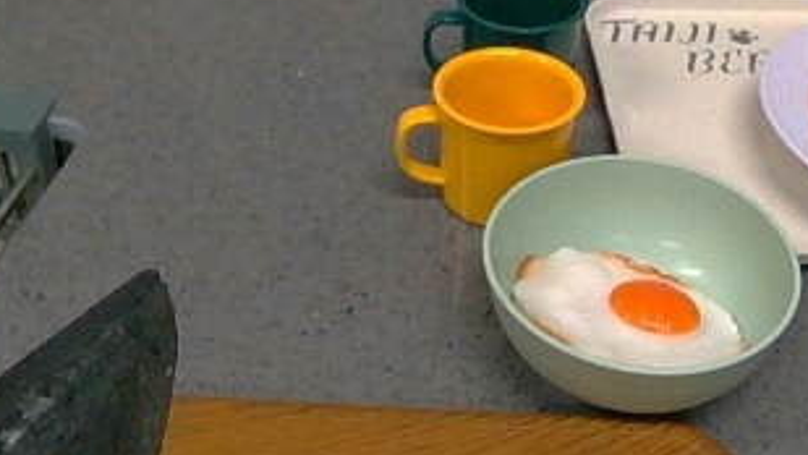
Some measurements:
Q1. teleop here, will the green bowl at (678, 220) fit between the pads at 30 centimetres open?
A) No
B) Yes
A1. B) Yes

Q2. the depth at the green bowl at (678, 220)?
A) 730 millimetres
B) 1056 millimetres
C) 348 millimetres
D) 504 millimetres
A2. D) 504 millimetres

